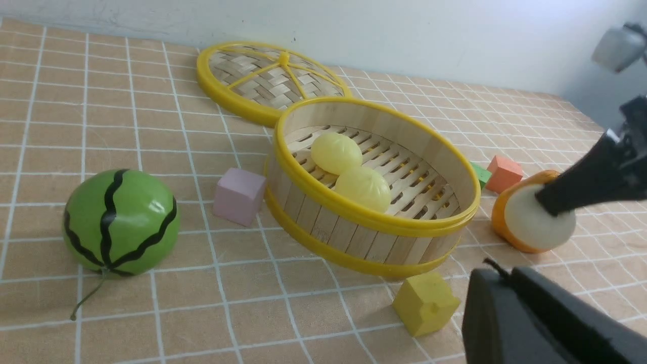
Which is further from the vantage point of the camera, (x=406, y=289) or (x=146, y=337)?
(x=406, y=289)

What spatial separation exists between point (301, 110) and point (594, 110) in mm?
910

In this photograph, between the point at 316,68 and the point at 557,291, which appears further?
the point at 316,68

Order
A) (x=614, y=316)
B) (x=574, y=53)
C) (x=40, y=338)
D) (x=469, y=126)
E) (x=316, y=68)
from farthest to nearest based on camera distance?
(x=574, y=53), (x=469, y=126), (x=316, y=68), (x=614, y=316), (x=40, y=338)

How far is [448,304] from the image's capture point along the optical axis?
1.183 ft

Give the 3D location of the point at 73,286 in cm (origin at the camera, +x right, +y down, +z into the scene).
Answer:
(-17.4, 6.8, 31.7)

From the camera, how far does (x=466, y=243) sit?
1.606ft

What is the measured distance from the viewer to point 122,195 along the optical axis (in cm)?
29.9

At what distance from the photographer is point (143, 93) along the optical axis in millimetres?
540

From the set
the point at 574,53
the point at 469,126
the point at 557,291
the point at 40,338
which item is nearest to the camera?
the point at 557,291

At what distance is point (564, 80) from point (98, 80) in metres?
0.919

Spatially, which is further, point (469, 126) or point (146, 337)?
point (469, 126)

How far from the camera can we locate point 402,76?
84.6 cm

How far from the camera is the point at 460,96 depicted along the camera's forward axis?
845 millimetres

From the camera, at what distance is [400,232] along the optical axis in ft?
1.259

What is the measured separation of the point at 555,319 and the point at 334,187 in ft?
1.165

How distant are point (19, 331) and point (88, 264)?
0.054m

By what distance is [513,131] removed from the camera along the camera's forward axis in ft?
2.563

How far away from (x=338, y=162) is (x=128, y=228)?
0.714 ft

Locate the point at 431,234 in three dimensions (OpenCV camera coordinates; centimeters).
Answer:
(9.2, 4.1, 39.6)

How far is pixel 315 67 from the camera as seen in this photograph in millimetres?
684

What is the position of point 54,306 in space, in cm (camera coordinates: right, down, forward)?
(-17.8, 7.8, 30.0)

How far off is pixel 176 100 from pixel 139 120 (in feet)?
0.218
